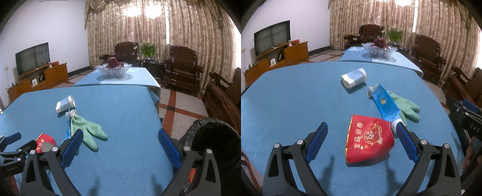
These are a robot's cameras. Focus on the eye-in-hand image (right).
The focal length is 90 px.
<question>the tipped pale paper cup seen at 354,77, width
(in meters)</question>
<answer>Approx. 0.084 m</answer>
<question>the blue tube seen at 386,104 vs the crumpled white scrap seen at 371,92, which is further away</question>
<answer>The crumpled white scrap</answer>
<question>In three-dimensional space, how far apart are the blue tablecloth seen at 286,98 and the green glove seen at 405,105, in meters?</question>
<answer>Approx. 0.384 m</answer>
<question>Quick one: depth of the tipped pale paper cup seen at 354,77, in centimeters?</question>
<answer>Approx. 29.1 cm</answer>
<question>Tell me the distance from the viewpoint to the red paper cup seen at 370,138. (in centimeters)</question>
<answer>Approx. 12.5 cm</answer>
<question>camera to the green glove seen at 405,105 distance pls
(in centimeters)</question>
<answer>Approx. 23.0 cm</answer>
